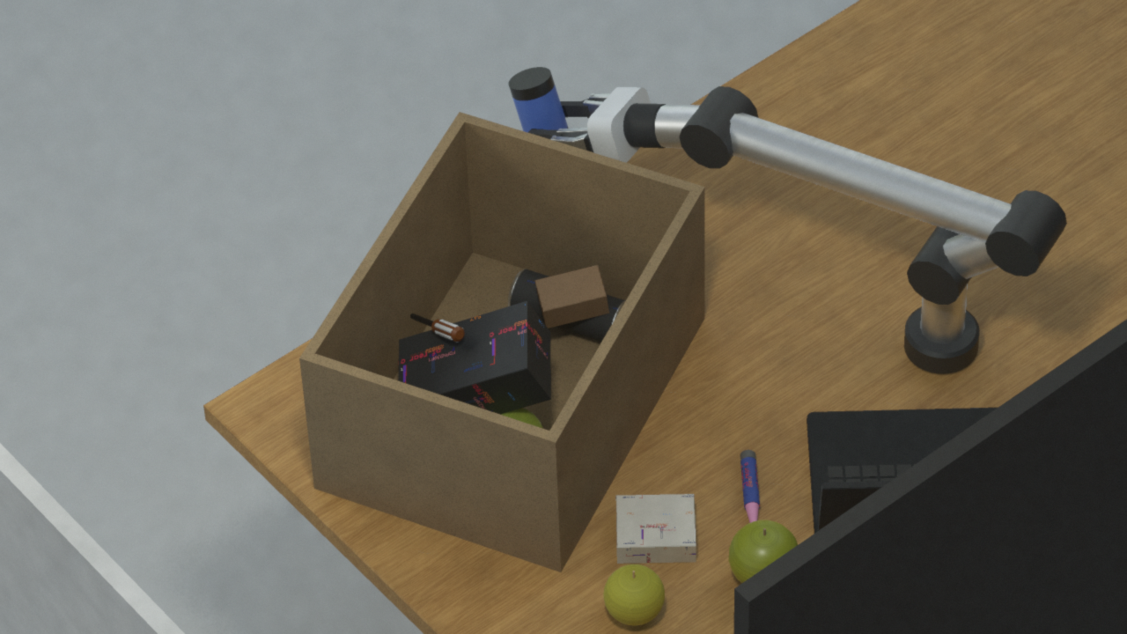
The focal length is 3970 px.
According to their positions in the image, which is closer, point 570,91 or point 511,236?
point 511,236

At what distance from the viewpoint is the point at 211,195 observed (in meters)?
5.616

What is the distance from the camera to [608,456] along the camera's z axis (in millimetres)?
4354

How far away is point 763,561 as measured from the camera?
4.241 m

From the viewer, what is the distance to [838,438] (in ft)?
14.488

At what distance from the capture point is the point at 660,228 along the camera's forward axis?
4453 mm

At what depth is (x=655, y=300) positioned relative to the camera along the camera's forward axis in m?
4.343

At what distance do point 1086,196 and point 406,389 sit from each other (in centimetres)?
93.2

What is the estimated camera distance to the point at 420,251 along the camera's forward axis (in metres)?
4.458

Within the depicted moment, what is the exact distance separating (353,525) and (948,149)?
0.886 m

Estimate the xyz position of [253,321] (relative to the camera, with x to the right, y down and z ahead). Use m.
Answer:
(-0.426, 0.007, 5.455)

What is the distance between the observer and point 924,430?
4420 mm

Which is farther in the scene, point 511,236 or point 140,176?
point 140,176

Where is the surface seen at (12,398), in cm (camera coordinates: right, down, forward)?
(-74.5, 11.0, 537.4)

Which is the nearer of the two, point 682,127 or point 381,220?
point 682,127

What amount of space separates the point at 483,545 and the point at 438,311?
1.140ft

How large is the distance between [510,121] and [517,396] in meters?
1.415
